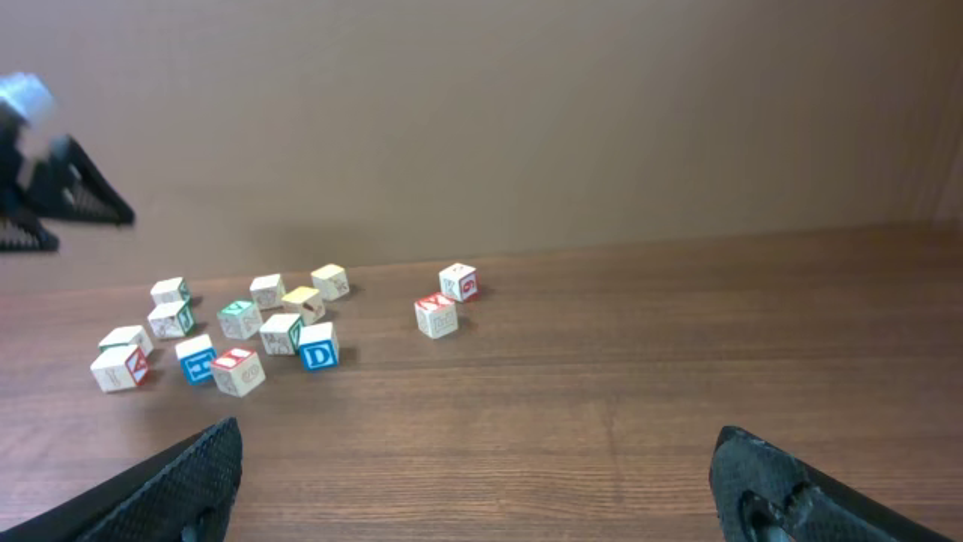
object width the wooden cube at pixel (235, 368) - 4.2 centimetres
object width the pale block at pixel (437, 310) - 3.8 centimetres
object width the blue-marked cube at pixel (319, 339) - 3.3 centimetres
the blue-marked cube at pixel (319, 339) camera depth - 43.7 centimetres
